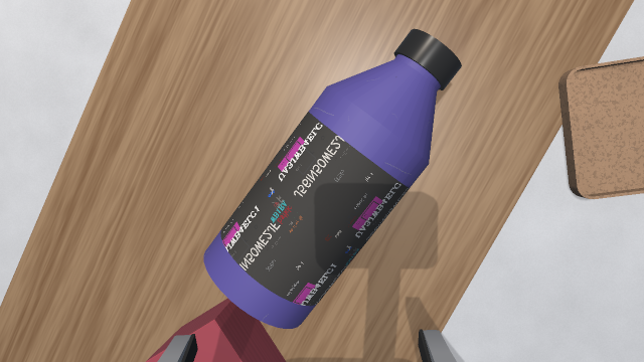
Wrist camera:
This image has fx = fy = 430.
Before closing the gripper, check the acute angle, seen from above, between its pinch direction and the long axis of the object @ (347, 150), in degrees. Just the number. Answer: 51
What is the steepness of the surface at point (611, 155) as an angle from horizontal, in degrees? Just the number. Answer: 0
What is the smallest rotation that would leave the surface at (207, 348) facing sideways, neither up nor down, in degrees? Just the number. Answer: 90
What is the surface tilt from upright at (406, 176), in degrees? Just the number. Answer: 36
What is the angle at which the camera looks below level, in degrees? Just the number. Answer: 82
